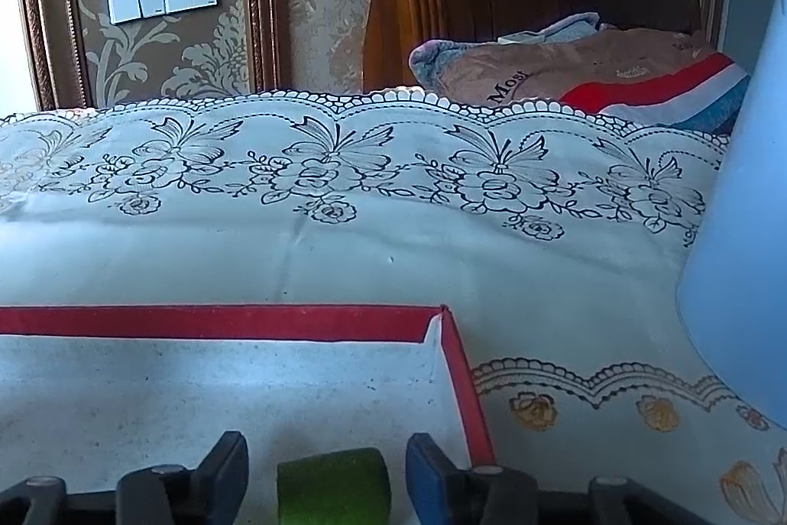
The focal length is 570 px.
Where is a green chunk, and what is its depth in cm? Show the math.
Pixel: (336, 495)
Edge pixels: (278, 515), (389, 504)
Size in pixels = √((389 − 278)² + (515 − 504)²) = 112 px
Physical size ≈ 2.6 cm
Distance = focal length × physical size ÷ size in pixels = 570 × 2.6 ÷ 112 = 13.2 cm
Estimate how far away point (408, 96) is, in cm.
45.8
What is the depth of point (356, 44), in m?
1.06
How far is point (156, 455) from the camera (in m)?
0.18
